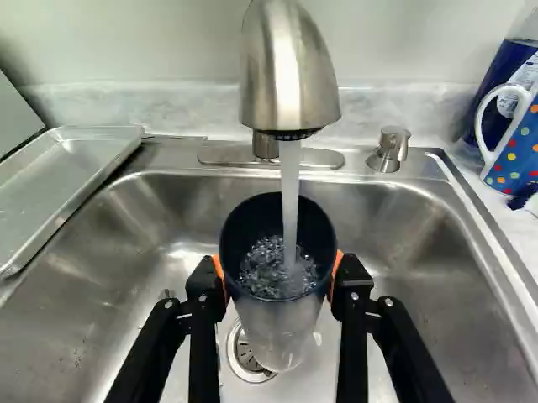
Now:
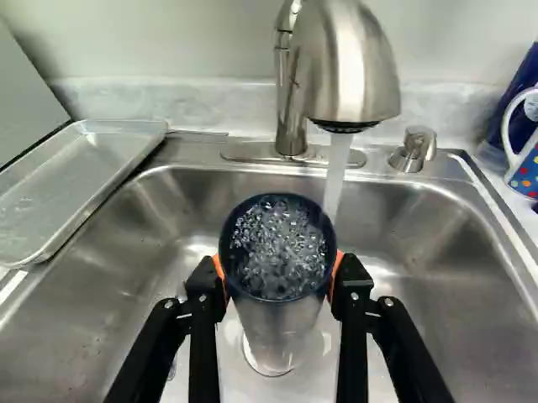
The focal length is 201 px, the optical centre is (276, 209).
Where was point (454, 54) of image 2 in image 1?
[427, 53]
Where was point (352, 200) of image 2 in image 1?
[332, 201]
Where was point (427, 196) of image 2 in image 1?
[403, 195]
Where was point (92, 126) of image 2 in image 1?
[67, 133]
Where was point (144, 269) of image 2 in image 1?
[123, 279]
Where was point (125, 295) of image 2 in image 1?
[104, 304]
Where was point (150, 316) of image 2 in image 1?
on the gripper
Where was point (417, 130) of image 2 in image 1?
[390, 130]
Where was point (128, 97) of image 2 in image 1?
[103, 103]
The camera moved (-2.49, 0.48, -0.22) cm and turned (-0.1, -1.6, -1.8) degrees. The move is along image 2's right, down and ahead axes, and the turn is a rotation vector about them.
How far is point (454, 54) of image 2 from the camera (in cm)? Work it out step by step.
In image 1: (427, 53)
Lens distortion: too large to triangulate
Depth by eye ≈ 30.2 cm
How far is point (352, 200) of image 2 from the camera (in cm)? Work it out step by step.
In image 1: (332, 201)
Lens distortion: small
Without the rotation = (332, 201) rotated by (0.1, 1.6, 1.8) degrees = (338, 202)
Shift in x = 338 - 352 = -14 px
Pixels from centre = 338 - 276 = 62 px
Depth = (focal length × move right - pixels from centre × move ahead) / shift = (201 × (-2.49) - 62 × (-0.22)) / (-14) = (-500.49 - (-13.64)) / (-14) = -486.85 / (-14) = 34.8 cm
